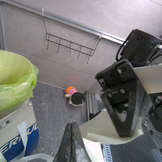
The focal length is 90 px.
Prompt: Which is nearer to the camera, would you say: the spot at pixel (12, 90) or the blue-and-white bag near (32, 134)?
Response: Should be the spot at pixel (12, 90).

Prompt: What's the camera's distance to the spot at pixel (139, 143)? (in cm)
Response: The camera is 67 centimetres from the spot at pixel (139, 143).

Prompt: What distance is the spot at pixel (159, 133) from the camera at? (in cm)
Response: The camera is 80 centimetres from the spot at pixel (159, 133).

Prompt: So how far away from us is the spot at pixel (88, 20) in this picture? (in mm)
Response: It's about 547 millimetres away.

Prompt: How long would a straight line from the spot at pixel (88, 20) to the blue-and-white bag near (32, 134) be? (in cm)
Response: I get 62 centimetres.

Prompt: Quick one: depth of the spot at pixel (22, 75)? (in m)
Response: Roughly 0.42 metres from the viewpoint.

